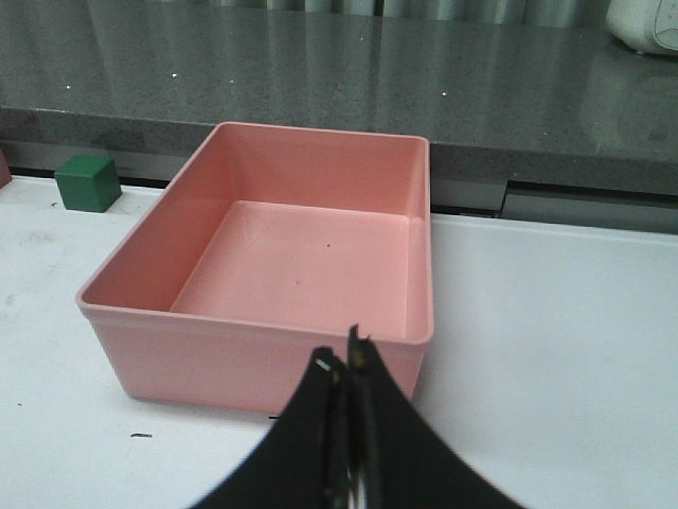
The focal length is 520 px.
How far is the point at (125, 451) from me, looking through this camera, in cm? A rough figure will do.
Estimated at 37 cm.
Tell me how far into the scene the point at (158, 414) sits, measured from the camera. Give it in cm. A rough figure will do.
The point at (158, 414) sits about 40 cm away.
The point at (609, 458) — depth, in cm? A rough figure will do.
That's 38 cm.
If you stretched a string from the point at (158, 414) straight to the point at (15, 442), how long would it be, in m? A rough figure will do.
approx 0.10 m
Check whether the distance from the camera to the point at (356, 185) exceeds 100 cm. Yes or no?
no
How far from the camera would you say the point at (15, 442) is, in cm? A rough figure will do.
I'd say 37 cm.
